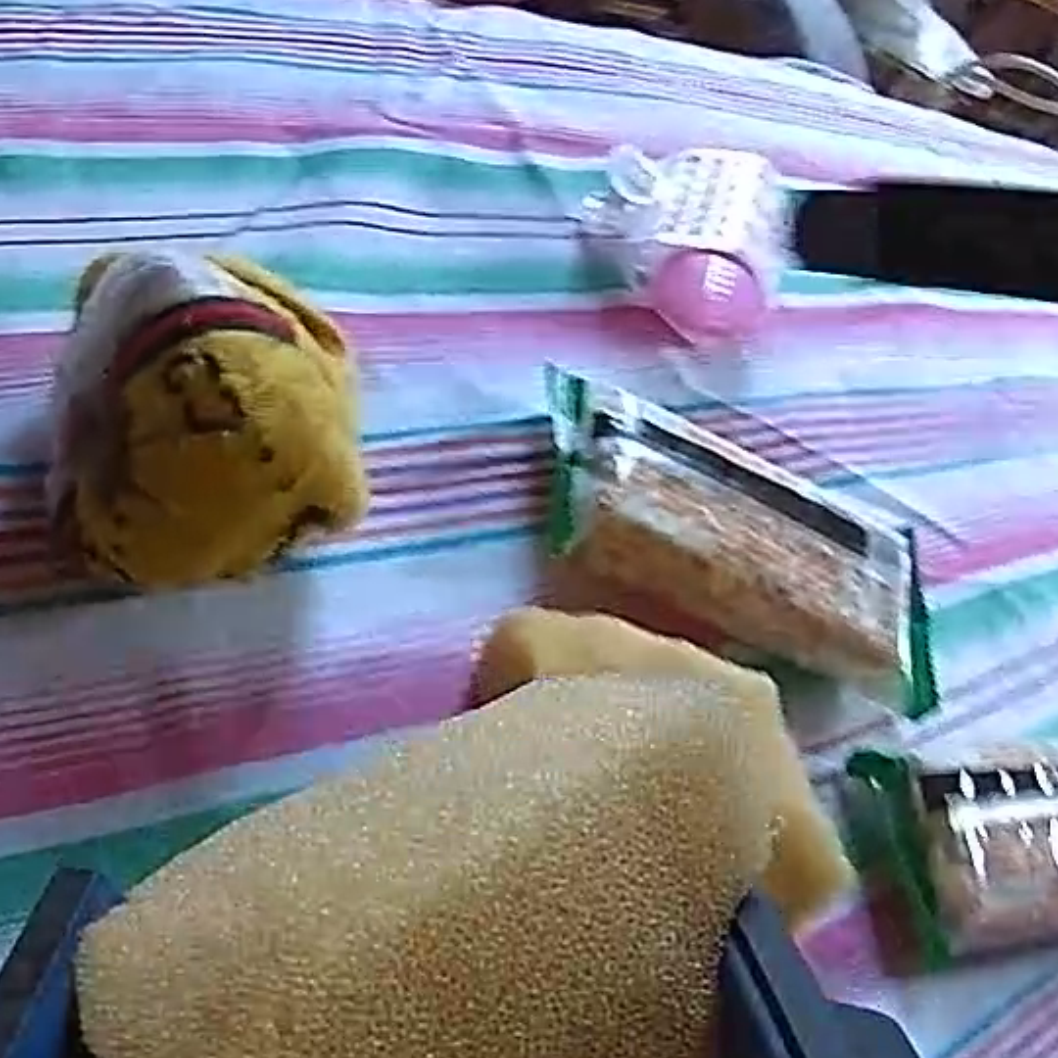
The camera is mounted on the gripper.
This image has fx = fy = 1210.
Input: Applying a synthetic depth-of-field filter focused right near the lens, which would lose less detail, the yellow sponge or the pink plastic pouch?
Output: the yellow sponge
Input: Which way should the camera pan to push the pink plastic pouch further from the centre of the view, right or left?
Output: left
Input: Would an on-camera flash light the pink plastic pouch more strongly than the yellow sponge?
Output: no
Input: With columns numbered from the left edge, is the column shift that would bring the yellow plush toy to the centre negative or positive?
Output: positive
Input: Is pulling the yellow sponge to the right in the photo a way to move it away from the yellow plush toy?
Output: yes
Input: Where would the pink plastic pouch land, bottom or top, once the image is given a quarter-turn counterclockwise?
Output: top
